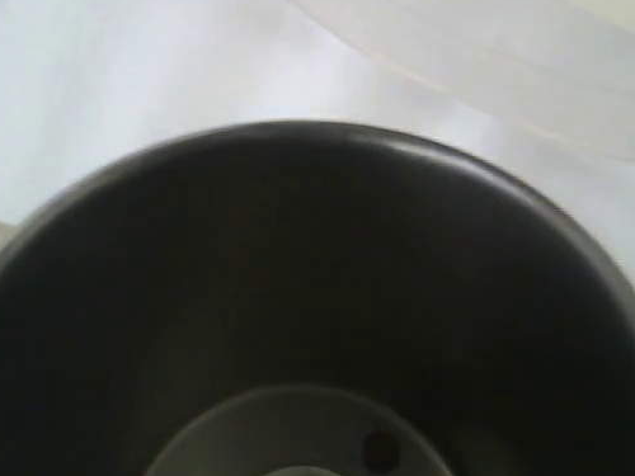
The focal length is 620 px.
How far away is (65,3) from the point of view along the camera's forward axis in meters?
0.47

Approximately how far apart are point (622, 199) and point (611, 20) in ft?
0.42

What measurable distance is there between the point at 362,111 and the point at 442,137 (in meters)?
0.06

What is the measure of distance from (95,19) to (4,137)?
11.4 centimetres

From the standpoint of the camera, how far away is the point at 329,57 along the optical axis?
0.47m

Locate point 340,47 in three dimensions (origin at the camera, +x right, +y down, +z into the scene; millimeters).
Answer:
(18, -144, 469)

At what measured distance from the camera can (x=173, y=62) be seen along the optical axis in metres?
0.47

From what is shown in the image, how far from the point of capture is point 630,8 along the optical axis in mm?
420

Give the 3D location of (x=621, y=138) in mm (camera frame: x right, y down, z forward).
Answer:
(224, -73, 467)

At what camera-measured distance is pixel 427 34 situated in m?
0.47

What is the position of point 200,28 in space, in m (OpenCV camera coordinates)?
(-0.089, -0.158, 0.467)

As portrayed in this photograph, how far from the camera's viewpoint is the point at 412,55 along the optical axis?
0.47m

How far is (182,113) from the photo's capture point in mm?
470

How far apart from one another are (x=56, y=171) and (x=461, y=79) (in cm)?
31.5

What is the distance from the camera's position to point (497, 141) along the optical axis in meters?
0.47

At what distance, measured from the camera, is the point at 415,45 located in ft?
1.54

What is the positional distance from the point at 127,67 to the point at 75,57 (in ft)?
0.14

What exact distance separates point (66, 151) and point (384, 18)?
0.26 metres
